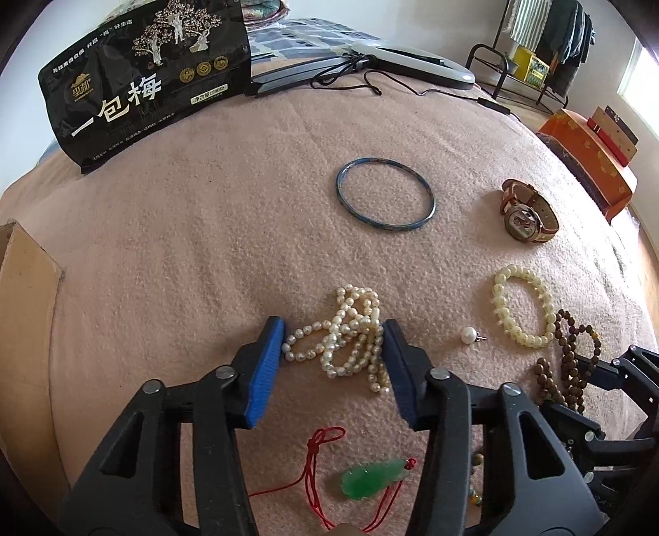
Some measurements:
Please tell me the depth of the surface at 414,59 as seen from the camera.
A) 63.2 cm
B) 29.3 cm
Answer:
B
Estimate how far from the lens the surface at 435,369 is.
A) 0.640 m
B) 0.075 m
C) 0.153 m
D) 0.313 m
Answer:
B
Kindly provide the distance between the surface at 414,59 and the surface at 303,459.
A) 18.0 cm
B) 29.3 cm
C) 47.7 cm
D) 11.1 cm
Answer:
C
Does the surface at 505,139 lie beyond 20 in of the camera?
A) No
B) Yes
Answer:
A
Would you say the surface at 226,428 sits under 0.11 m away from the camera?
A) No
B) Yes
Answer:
B
